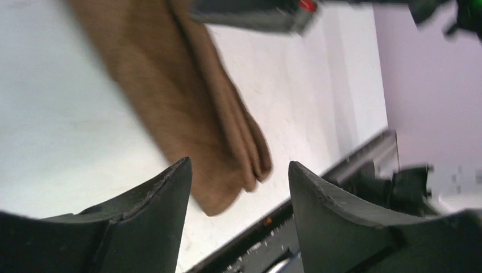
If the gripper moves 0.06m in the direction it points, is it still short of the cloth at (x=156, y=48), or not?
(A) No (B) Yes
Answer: B
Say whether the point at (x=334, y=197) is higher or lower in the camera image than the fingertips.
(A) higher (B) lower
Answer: B
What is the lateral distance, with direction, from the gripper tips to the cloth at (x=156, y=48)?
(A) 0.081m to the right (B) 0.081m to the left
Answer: B
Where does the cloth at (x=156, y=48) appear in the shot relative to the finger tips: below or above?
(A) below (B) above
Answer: B
